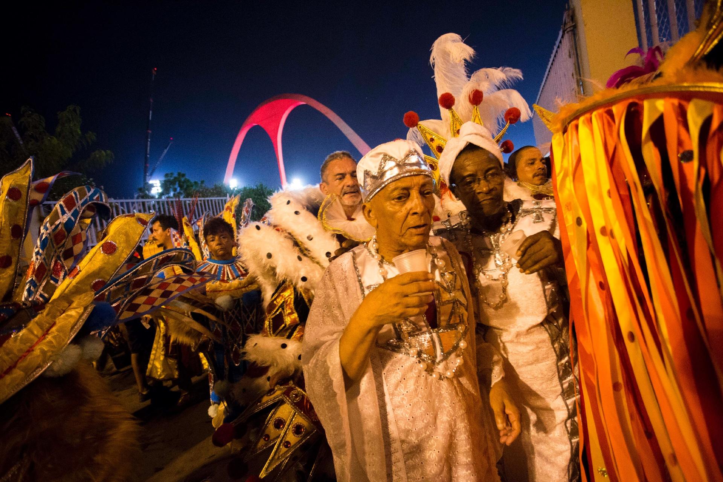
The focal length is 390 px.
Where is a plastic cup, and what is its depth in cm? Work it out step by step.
Pixel: (412, 263)
Edges: (392, 257), (429, 268)
Apparent size = √((429 - 392)² + (268 - 257)²) = 39 px
Real size ≈ 8.1 cm
Depth = focal length × real size / apparent size = 390 × 8.1 / 39 = 81.0 cm
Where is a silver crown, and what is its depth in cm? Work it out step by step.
Pixel: (394, 172)
Edges: (363, 184), (424, 159)
Apparent size = √((424 - 363)² + (184 - 159)²) = 66 px
Real size ≈ 16.8 cm
Depth = focal length × real size / apparent size = 390 × 16.8 / 66 = 99.3 cm
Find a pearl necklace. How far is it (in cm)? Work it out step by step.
Pixel: (461, 345)
Edges: (375, 234), (453, 376)
Apparent size = √((453 - 375)² + (376 - 234)²) = 162 px
Real size ≈ 41.0 cm
Depth = focal length × real size / apparent size = 390 × 41.0 / 162 = 98.7 cm
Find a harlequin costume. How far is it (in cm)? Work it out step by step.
Pixel: (282, 333)
Edges: (267, 476), (301, 190)
Apparent size = √((301 - 267)² + (476 - 190)²) = 288 px
Real size ≈ 115.0 cm
Depth = focal length × real size / apparent size = 390 × 115.0 / 288 = 155.7 cm
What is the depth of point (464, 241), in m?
1.257
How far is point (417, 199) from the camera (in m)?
0.979
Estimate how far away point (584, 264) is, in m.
0.828
